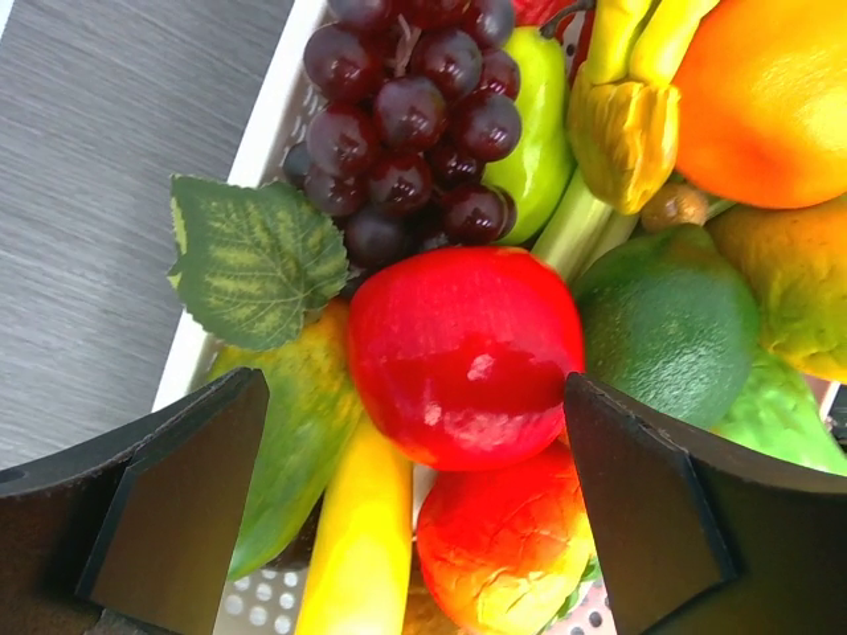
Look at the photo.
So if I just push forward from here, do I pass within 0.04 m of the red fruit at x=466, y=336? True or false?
True.
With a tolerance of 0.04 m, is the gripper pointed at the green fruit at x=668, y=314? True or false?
False.
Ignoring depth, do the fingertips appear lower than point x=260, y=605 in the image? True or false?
False.
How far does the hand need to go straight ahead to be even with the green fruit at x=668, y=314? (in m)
0.024
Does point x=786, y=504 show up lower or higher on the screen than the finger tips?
Lower.
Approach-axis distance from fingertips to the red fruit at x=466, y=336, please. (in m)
0.008
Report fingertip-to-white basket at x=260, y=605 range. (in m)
0.148
